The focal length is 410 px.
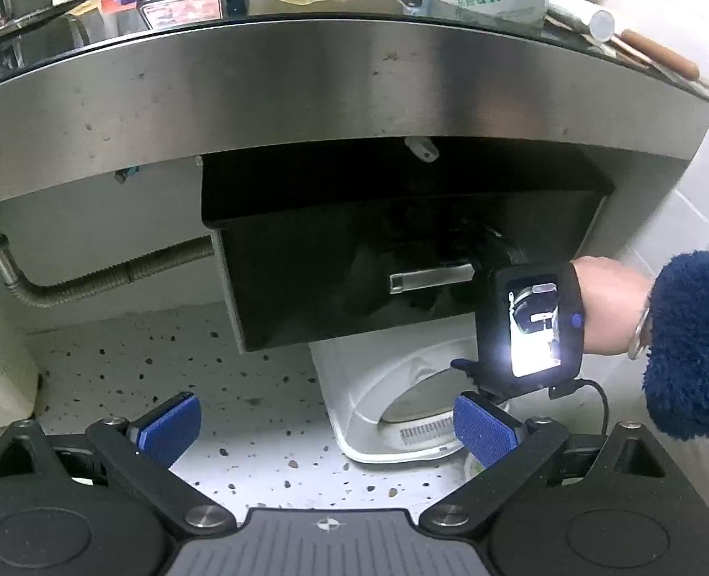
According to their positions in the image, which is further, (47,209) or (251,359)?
(251,359)

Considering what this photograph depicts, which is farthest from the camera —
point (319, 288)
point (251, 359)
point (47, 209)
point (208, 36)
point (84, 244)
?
point (251, 359)

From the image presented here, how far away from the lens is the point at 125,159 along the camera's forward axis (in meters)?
0.19

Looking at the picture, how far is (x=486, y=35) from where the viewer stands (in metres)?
0.18

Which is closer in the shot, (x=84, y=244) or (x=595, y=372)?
(x=595, y=372)

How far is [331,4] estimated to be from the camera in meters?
0.18

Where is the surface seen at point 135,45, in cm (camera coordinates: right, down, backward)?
(-9.7, -11.1, -14.3)

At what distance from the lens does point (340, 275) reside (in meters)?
0.40

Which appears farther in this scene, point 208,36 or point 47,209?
point 47,209

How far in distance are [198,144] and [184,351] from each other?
0.79 m

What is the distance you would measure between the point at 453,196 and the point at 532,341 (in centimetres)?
15.5

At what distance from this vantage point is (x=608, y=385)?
0.42 m

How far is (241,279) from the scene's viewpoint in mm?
371

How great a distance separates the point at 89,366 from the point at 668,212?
113.1cm

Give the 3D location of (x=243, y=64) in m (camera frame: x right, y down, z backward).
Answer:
(-0.051, -0.106, -0.169)

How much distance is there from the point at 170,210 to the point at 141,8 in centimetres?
59.0

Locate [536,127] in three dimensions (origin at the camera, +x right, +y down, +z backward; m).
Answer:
(0.123, -0.108, -0.242)

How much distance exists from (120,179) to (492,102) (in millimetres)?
666

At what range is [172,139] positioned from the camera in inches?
7.35

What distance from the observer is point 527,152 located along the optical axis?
0.44 meters

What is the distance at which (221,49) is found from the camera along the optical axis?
0.525 feet

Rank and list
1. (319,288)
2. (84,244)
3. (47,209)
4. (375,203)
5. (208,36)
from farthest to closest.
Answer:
(84,244) → (47,209) → (319,288) → (375,203) → (208,36)

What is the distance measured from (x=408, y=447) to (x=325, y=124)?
0.58m
